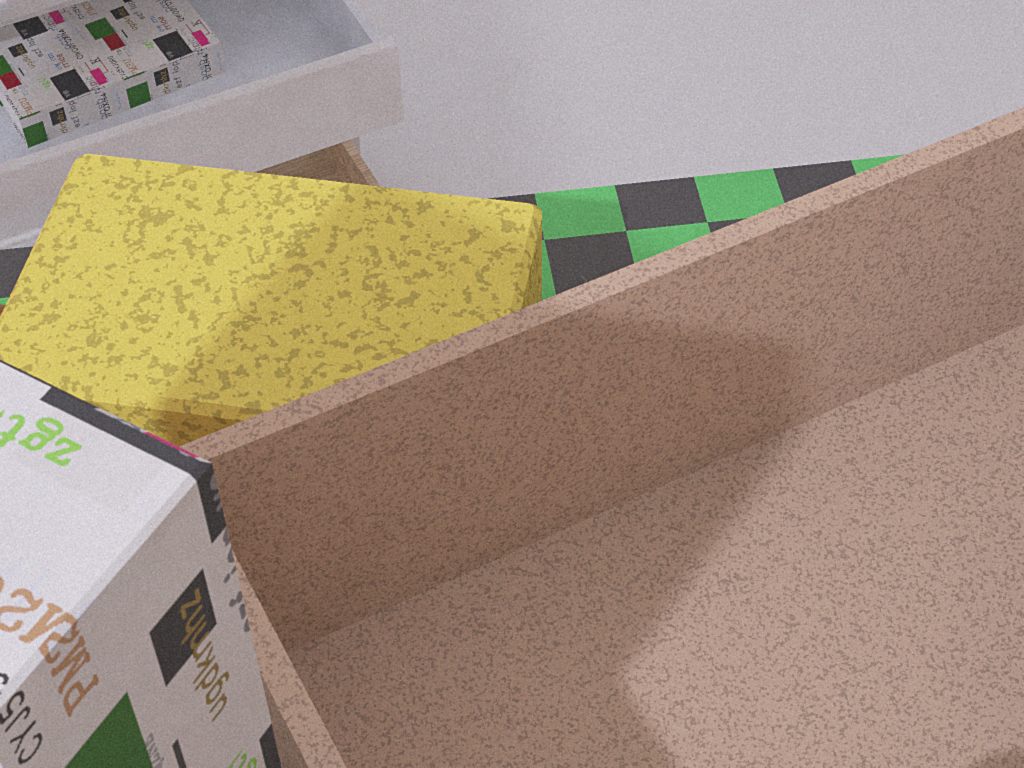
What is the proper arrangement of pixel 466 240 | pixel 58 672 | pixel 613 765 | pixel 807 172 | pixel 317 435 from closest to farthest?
pixel 58 672, pixel 317 435, pixel 613 765, pixel 466 240, pixel 807 172

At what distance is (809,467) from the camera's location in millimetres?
413

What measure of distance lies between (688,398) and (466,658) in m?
0.073

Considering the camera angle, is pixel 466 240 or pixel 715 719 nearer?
pixel 715 719

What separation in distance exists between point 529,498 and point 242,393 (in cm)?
6.5

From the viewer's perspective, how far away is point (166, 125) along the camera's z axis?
4.383 feet

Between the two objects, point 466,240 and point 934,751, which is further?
point 466,240

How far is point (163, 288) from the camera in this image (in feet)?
1.323

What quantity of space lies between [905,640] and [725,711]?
0.141 feet

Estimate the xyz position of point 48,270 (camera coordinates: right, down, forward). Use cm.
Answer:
(-10.5, -2.6, 40.7)

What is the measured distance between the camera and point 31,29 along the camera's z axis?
1475mm

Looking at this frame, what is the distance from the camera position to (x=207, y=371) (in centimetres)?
38.7

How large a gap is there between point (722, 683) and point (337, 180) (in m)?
1.336

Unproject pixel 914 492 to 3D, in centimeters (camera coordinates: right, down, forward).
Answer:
(9.1, 2.5, 40.8)

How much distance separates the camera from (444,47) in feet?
5.957

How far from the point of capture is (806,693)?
0.375 m

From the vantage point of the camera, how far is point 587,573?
1.294ft

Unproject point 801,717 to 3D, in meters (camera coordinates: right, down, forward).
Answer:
(0.060, 0.069, 0.371)

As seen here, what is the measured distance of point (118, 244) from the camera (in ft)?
1.353

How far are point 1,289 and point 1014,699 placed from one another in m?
0.264

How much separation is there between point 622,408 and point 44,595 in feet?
0.681

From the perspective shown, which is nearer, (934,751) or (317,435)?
(317,435)

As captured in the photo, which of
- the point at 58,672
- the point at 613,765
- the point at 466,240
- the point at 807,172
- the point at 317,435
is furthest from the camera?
the point at 807,172
